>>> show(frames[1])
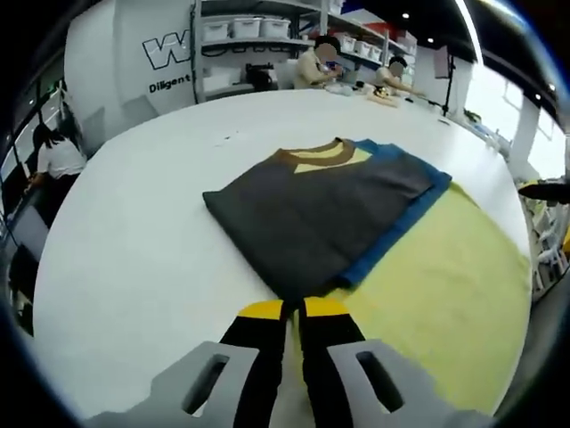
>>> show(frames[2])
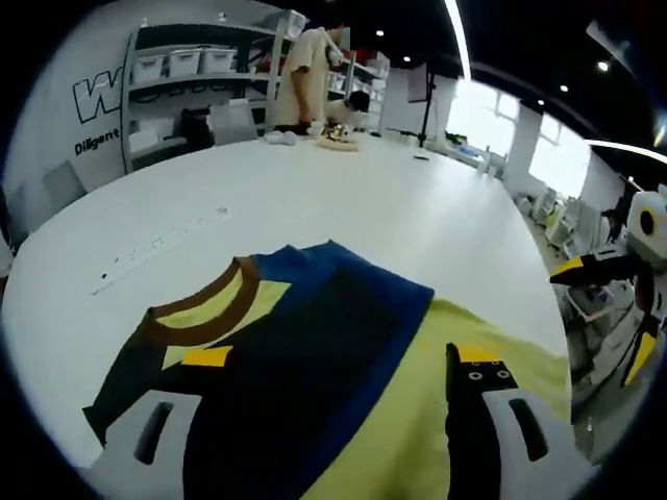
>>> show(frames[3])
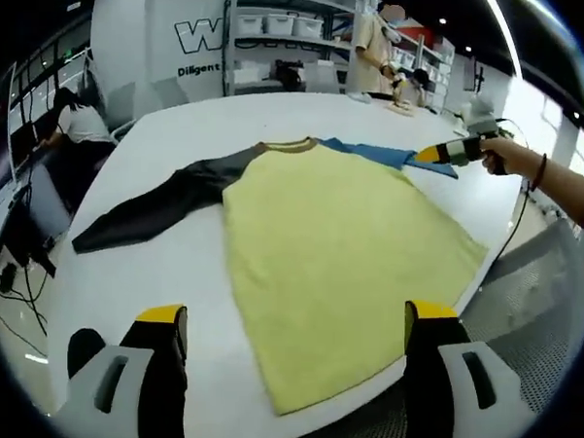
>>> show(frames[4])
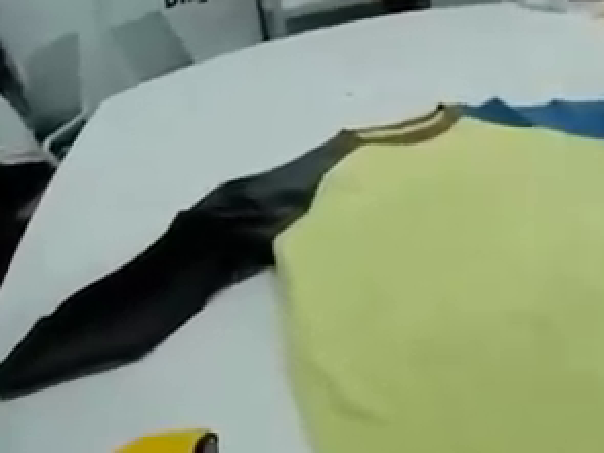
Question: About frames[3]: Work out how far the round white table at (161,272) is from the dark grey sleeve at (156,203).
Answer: 11.0 centimetres

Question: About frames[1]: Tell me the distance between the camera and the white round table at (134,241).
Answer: 15.2 centimetres

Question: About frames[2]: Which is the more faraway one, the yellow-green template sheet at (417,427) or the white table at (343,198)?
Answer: The white table

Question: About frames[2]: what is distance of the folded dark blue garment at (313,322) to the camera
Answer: 18.5 centimetres

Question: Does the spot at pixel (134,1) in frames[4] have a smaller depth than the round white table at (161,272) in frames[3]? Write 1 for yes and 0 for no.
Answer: 0

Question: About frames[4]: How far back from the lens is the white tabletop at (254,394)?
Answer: 23.0 centimetres

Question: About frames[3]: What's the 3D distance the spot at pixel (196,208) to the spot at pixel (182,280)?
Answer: 11.7 centimetres

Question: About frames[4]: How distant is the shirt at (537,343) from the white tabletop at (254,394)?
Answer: 15.8 centimetres

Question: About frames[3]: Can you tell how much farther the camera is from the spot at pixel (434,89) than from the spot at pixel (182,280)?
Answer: 269.3 centimetres

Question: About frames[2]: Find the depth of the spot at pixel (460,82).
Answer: 353.7 centimetres

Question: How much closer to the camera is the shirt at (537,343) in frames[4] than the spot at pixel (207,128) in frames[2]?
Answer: 125.8 centimetres

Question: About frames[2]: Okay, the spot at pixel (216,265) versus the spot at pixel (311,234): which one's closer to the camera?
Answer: The spot at pixel (216,265)

